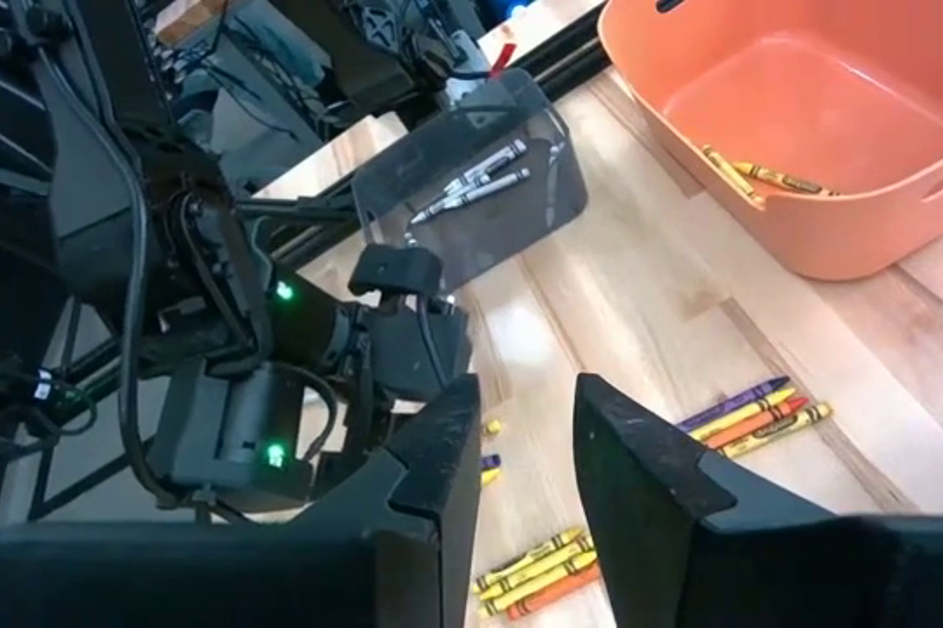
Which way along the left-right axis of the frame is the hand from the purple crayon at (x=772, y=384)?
left
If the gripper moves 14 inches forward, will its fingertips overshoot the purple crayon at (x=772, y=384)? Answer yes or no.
yes
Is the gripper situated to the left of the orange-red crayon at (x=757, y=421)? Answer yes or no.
yes
